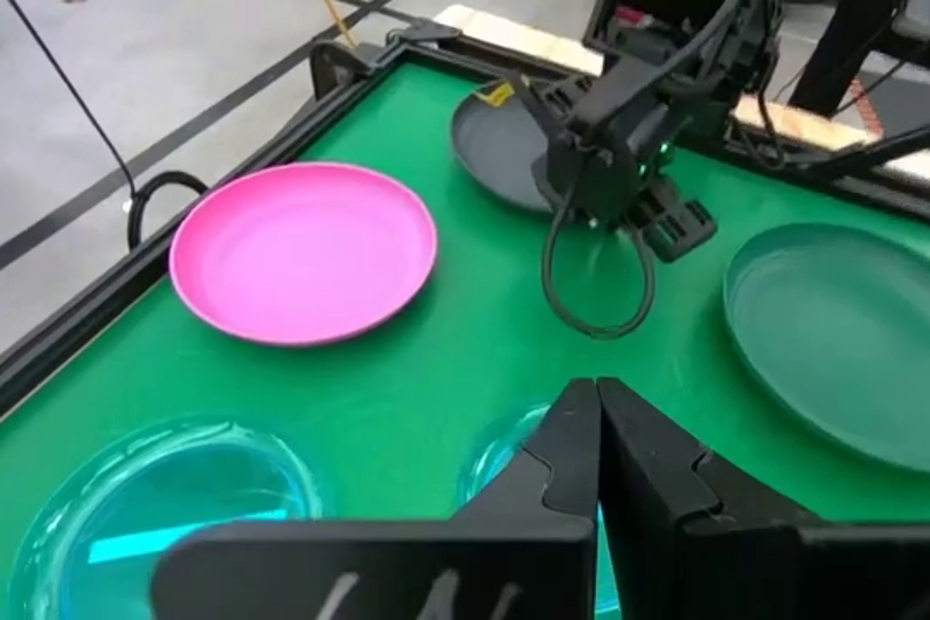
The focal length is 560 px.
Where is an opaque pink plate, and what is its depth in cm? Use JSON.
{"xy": [303, 247], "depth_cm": 46.1}
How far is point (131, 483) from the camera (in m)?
0.327
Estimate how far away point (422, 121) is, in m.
0.602
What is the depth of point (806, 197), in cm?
61.8
